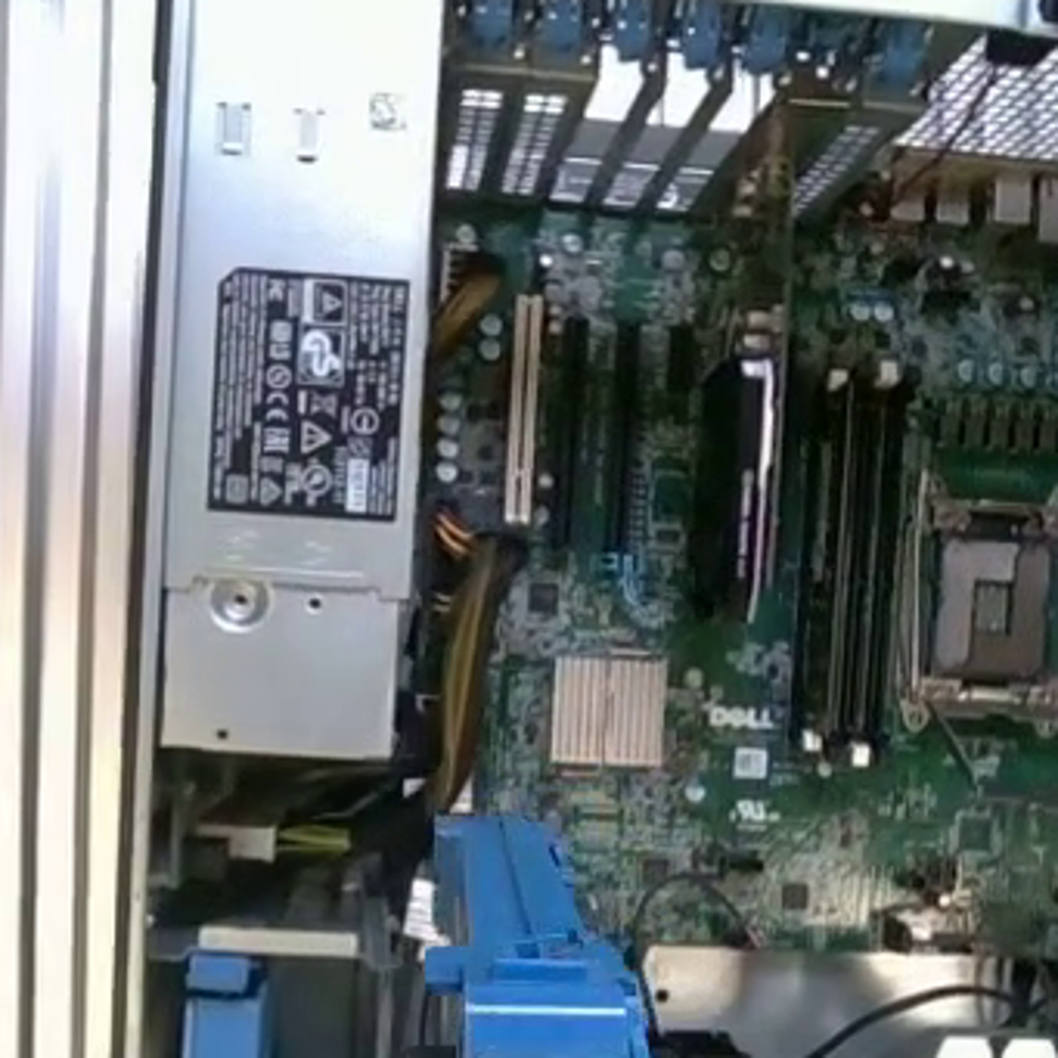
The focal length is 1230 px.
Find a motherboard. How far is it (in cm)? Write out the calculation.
Position in the image: (854, 482)
Opposite edges: (823, 224), (823, 947)
Span in the image = 947 - 224 = 723 px
Physical span ~ 29.1 cm
Distance from the camera = focal length * physical span / span in the image = 1230 * 29.1 / 723 = 49.5 cm
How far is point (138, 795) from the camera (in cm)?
32.6
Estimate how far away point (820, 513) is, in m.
0.473
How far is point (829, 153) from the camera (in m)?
0.406
